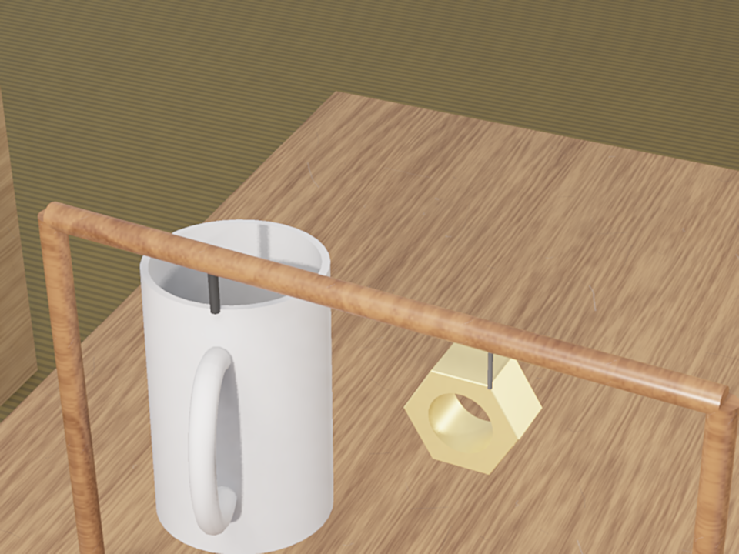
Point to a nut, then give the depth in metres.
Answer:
[459, 427], 0.694 metres

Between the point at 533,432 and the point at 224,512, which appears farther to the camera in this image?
the point at 533,432

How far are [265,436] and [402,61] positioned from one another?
2469mm

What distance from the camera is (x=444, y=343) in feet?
4.621

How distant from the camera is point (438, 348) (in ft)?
4.605

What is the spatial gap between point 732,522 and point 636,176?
0.444m

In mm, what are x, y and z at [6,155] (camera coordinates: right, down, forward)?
(-425, -143, 2272)

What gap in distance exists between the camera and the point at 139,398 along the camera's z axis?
4.451ft

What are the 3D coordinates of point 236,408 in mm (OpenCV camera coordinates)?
(-50, 50, 728)

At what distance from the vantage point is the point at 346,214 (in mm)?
1564

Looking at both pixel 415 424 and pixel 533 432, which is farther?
pixel 533 432

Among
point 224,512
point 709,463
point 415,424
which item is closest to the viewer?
point 709,463

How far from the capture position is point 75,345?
2.465 feet

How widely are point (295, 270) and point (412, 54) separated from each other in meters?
2.541

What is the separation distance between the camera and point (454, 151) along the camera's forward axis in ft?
5.412

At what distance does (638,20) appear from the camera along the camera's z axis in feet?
10.788

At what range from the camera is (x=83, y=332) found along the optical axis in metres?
2.521

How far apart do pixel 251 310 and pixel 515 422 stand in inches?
4.26
